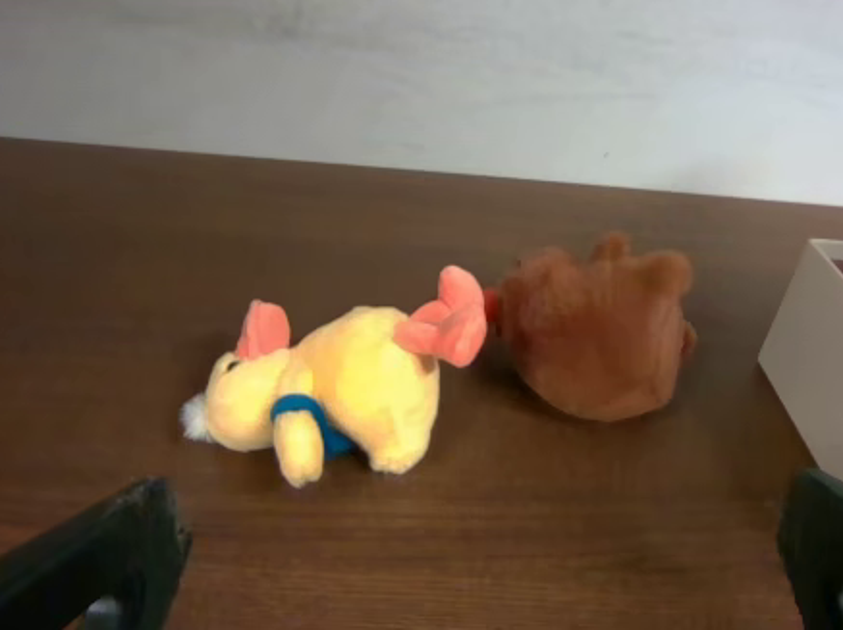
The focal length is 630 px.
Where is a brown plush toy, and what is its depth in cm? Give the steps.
Location: (587, 315)
Opposite edges: (510, 352), (681, 311)
Size in the image = sqrt((681 - 510)^2 + (352 - 311)^2) = 176 px
Physical size ≈ 9.4 cm
Distance = focal length * physical size / size in the image = 630 * 9.4 / 176 = 33.6 cm
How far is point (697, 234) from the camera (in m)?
0.572
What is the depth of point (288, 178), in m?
0.589
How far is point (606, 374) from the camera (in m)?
0.327
